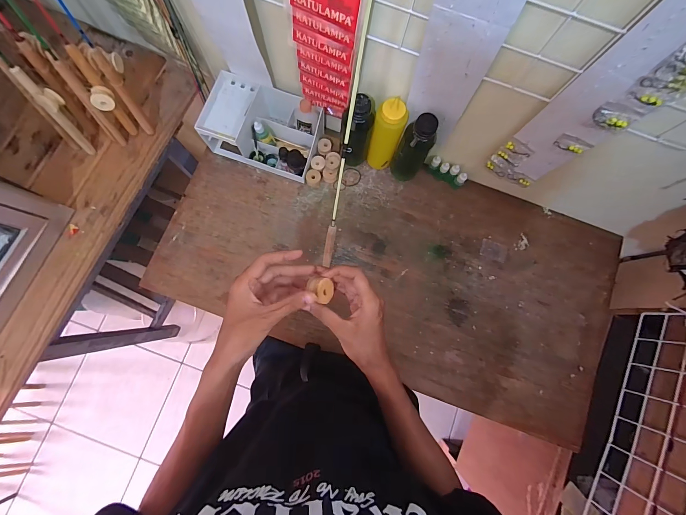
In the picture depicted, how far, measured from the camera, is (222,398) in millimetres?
353

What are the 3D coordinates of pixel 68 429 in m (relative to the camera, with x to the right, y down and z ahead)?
(-1.100, 0.688, 1.245)

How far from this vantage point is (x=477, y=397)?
65.6cm

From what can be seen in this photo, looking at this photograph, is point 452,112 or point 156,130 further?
point 156,130

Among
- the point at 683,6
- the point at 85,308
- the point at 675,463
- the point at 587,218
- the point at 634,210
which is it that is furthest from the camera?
the point at 85,308

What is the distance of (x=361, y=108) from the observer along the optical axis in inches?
21.64

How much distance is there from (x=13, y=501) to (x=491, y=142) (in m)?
2.013

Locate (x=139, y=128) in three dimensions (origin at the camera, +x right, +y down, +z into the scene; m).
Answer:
(-0.415, -0.263, 0.633)

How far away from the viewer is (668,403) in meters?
0.579

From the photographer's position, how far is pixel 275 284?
0.416 meters

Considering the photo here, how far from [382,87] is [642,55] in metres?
0.347

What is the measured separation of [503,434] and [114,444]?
145.6cm

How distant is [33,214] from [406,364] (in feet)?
2.458

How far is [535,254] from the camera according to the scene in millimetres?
713

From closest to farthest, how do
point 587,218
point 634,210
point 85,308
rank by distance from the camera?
point 634,210 → point 587,218 → point 85,308

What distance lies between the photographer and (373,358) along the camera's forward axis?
1.240 feet

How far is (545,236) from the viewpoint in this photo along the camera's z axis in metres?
0.714

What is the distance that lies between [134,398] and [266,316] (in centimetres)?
132.4

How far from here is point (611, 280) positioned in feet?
2.435

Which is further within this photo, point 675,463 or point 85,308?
point 85,308

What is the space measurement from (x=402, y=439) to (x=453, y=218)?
494 millimetres

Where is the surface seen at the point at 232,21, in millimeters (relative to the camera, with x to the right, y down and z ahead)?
(-177, -377, 495)

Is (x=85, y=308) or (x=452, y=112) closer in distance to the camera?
(x=452, y=112)
